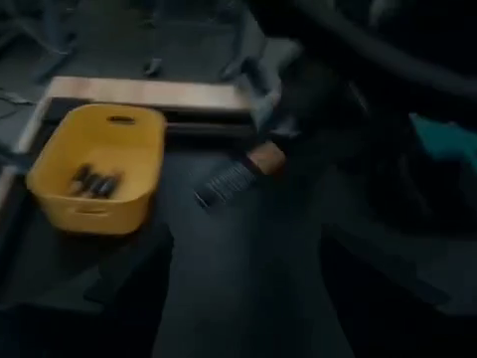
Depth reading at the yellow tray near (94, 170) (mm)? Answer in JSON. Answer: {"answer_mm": 350}
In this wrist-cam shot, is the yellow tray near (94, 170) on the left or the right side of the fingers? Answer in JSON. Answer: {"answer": "left"}
